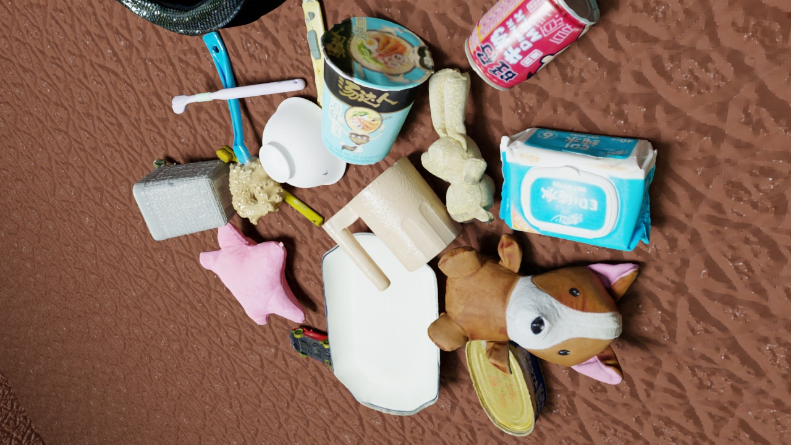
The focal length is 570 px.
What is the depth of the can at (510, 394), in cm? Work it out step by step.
Endpoints: (484, 341), (513, 435)
Physical size ≈ 11.9 cm
Size in the image = √((513 - 484)² + (435 - 341)²) = 98 px
Distance = focal length × physical size / size in the image = 570 × 11.9 / 98 = 69.2 cm
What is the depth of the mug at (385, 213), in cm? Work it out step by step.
Endpoints: (352, 262), (435, 193)
Physical size ≈ 12.0 cm
Size in the image = √((435 - 352)² + (262 - 193)²) = 108 px
Distance = focal length × physical size / size in the image = 570 × 12.0 / 108 = 63.3 cm
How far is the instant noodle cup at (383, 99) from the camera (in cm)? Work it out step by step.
Endpoints: (373, 17), (373, 164)
Physical size ≈ 15.0 cm
Size in the image = 164 - 17 = 147 px
Distance = focal length × physical size / size in the image = 570 × 15.0 / 147 = 58.2 cm
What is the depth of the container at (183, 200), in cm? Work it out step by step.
Endpoints: (134, 197), (229, 176)
Physical size ≈ 14.1 cm
Size in the image = √((229 - 134)² + (197 - 176)²) = 97 px
Distance = focal length × physical size / size in the image = 570 × 14.1 / 97 = 82.9 cm
